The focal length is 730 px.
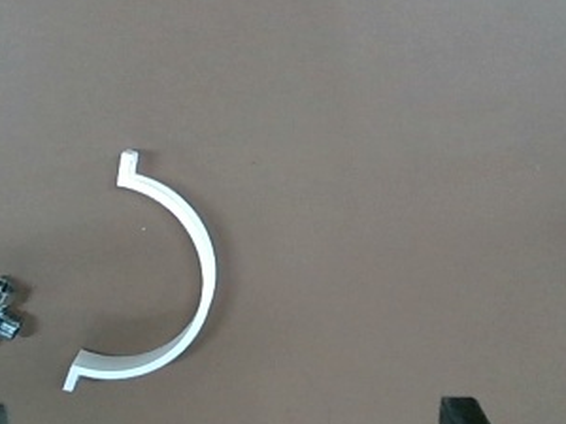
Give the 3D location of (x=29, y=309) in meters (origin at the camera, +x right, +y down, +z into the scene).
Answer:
(-0.203, 0.078, 0.590)

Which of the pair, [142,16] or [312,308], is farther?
[312,308]

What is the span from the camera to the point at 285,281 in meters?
0.580

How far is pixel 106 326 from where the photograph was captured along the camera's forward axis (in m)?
0.592

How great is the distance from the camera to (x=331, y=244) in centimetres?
57.3

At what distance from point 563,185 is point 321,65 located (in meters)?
0.205

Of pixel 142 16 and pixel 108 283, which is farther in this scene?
pixel 108 283

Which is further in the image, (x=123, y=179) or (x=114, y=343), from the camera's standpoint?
(x=114, y=343)

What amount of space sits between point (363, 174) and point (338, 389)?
0.174 metres

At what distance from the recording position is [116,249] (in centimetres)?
57.9

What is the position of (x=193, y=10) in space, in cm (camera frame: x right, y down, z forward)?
(-6.8, -15.2, 53.9)

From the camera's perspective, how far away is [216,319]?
588 mm

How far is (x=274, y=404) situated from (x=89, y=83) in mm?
292

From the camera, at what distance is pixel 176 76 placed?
54.9 cm

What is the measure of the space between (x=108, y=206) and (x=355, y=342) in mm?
221

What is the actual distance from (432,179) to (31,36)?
32.6cm

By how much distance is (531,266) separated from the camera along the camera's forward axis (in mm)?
572

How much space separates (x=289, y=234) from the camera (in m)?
0.572

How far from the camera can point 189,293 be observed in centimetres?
58.5

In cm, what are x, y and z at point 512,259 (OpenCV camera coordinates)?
(17.7, 3.6, 57.1)

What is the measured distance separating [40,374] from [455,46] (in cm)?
41.8
